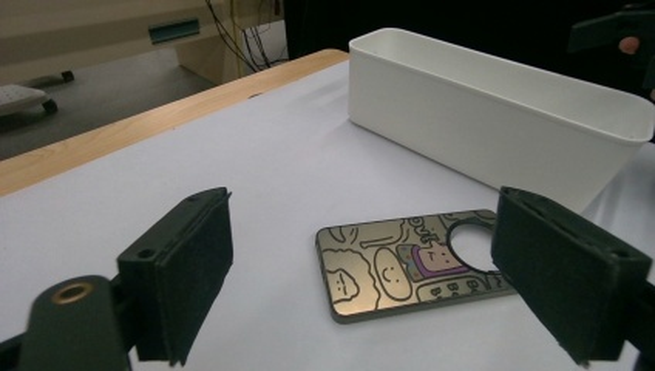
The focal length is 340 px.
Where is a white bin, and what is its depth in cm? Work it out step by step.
Pixel: (539, 132)
Endpoints: (350, 81), (628, 159)
Size in the image = sqrt((628 - 350)**2 + (159 - 81)**2) = 289 px
Real size ~ 24.8 cm
Depth = focal length * real size / size in the image = 340 * 24.8 / 289 = 29.2 cm
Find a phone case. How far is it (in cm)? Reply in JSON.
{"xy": [394, 269], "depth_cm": 24.0}
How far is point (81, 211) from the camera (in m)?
0.281
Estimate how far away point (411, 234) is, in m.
0.266
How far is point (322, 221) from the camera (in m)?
0.286
